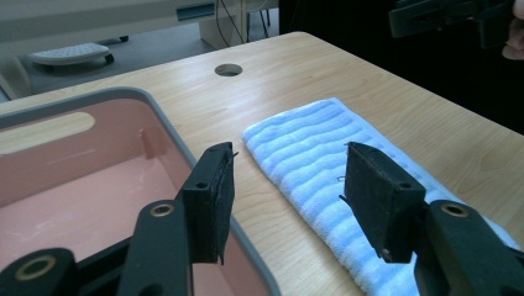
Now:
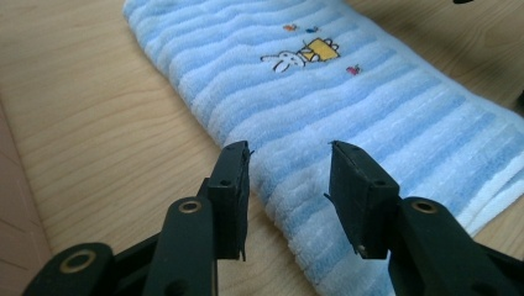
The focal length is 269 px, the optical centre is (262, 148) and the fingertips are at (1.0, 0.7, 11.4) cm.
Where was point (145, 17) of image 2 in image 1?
[260, 144]
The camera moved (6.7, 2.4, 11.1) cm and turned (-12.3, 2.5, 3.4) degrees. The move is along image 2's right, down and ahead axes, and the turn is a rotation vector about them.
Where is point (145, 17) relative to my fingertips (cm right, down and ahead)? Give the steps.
In image 1: (260, 144)
Lens distortion: small
Corrected for the turn = (260, 144) rotated by (12.3, -2.5, -3.4) degrees = (246, 86)
Disparity in x = 246 − 145 = 101 px
Pixels from centre = 246 − 262 = -16 px
Depth = (focal length × move right − pixels from centre × move ahead) ÷ disparity = (269 × 6.7 − (-16) × 11.1) ÷ 101 = (1802.3 − (-177.6)) ÷ 101 = 1979.9 ÷ 101 = 19.6 cm
Right of the camera = (x − centre x) × depth ÷ focal length = (145 − 262) × 19.6 ÷ 269 = -8.5 cm
Down from the camera = (y − centre y) × depth ÷ focal length = (17 − 148) × 19.6 ÷ 269 = -9.5 cm
Offset = (right, down, depth) − fingertips = (-8.5, -9.5, 19.6) − (1.0, 0.7, 11.4) = (-9.5, -10.2, 8.2) cm
Between the fingers? no
